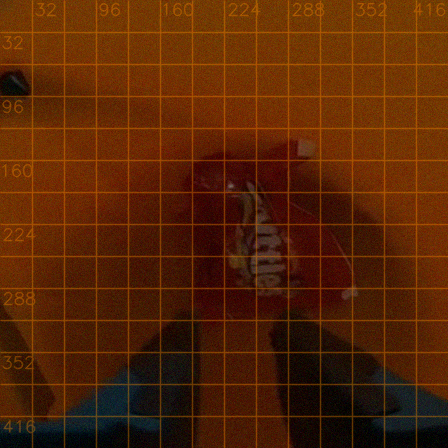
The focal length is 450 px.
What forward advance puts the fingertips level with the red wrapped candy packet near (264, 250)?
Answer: ~6.6cm
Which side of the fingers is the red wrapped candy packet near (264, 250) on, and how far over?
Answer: Right by 1.4cm
